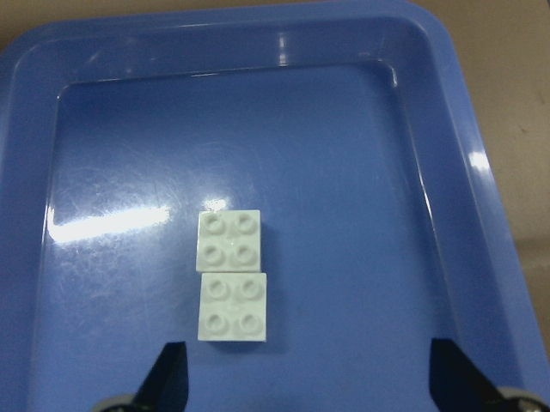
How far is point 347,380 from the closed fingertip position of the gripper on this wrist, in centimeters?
5.3

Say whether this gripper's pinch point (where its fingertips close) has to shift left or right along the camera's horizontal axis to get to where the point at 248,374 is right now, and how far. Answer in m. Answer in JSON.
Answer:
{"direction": "left", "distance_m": 0.026}

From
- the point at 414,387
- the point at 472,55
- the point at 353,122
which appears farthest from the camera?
the point at 472,55

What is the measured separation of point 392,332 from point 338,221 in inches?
2.56

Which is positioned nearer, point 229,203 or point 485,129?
point 229,203

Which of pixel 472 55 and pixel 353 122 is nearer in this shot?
pixel 353 122

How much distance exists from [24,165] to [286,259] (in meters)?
0.156

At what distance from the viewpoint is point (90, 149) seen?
0.240 metres

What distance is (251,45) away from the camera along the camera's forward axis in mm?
247

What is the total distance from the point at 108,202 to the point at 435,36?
0.212 m

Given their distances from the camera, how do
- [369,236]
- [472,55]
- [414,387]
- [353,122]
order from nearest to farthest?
[414,387], [369,236], [353,122], [472,55]

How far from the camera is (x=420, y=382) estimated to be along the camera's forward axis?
19.8 cm

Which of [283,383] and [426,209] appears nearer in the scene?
[283,383]

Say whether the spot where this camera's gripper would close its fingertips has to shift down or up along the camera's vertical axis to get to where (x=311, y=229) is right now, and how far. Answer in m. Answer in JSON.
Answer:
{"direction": "up", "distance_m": 0.044}

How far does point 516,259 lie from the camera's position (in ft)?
0.622

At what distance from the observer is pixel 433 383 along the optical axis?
0.467 feet

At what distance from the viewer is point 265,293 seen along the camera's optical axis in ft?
0.661

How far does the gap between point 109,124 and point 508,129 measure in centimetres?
24.8

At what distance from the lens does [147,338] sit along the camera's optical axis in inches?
8.03

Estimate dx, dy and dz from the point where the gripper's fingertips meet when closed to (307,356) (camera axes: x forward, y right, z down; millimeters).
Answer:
(42, 4, 18)

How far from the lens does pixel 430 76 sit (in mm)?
230

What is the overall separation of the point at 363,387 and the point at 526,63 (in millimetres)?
234

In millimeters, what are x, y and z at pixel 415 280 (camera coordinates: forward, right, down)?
(215, 75, 40)

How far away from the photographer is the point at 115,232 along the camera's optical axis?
223 mm

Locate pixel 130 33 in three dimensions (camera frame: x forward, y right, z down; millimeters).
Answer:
(234, -86, -101)

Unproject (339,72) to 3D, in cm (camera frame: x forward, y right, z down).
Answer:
(26.0, 4.1, -8.7)

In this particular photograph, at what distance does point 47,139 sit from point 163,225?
0.092 metres
